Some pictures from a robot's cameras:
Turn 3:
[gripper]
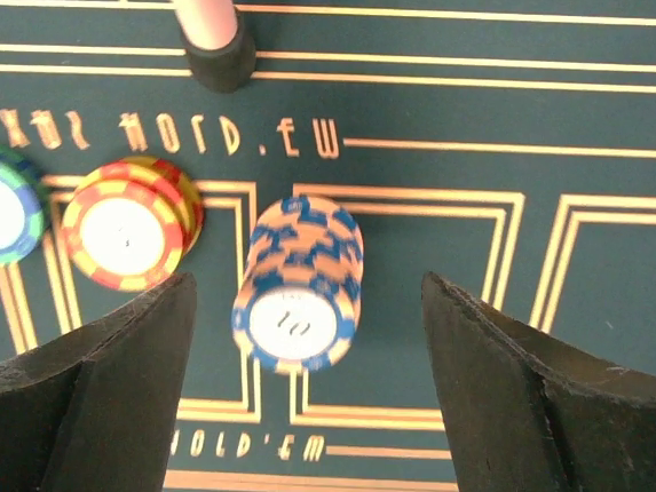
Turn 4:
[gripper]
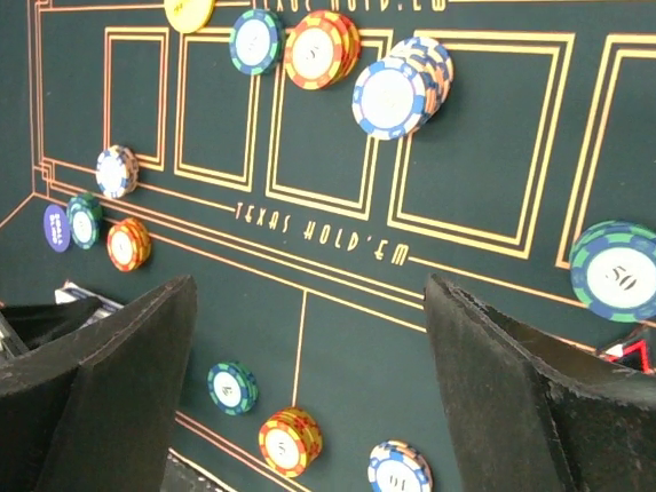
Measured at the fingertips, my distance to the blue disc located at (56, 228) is 42 cm.
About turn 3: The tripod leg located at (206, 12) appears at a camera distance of 11 cm.
